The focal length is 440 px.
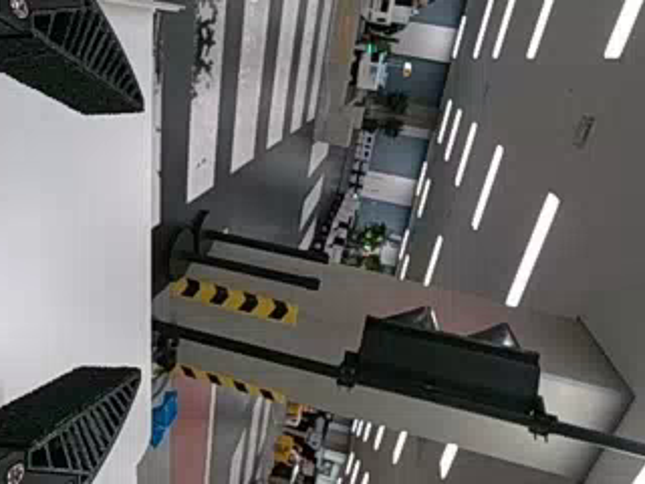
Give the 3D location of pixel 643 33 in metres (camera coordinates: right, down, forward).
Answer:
(2.289, -1.491, 3.168)

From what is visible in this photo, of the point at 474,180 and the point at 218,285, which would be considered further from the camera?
the point at 474,180

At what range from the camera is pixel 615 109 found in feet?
10.84

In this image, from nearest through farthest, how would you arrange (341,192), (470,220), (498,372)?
(498,372), (470,220), (341,192)

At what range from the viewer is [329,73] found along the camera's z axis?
6421mm

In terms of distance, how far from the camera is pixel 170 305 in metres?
2.73

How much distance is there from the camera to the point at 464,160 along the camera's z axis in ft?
27.68

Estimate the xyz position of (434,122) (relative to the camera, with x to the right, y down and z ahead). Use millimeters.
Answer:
(3799, -4098, 15013)

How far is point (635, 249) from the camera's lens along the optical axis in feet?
8.89

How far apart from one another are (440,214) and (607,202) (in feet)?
21.55

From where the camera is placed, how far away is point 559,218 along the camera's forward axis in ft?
12.62

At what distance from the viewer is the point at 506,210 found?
5357 mm

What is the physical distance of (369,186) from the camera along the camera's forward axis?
53.922 feet

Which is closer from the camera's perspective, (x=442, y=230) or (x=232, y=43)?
(x=232, y=43)

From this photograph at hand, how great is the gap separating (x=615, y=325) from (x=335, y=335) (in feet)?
5.64

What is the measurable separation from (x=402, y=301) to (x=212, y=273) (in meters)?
1.29

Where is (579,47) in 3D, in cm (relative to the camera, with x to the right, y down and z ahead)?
(246.2, -187.1, 424.1)

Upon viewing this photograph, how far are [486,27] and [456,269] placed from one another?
18.142 feet

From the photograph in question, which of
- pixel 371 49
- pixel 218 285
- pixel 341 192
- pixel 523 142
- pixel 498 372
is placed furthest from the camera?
pixel 341 192

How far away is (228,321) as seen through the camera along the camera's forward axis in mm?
2790

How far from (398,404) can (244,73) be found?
2469mm

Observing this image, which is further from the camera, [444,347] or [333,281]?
[333,281]

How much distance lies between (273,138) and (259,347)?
2830 mm
